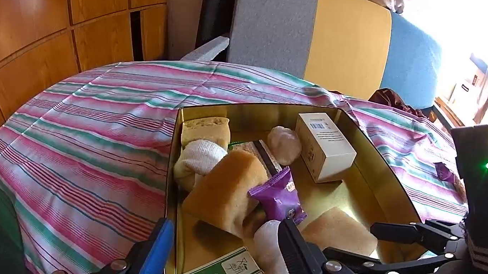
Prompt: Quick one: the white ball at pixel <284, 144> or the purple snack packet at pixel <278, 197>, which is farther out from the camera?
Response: the white ball

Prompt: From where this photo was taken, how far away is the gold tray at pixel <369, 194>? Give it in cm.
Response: about 26.8 cm

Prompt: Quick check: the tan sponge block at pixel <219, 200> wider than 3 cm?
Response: yes

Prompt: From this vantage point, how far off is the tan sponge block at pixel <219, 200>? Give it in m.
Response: about 0.189 m

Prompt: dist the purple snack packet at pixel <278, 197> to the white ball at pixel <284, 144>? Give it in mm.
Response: about 114 mm

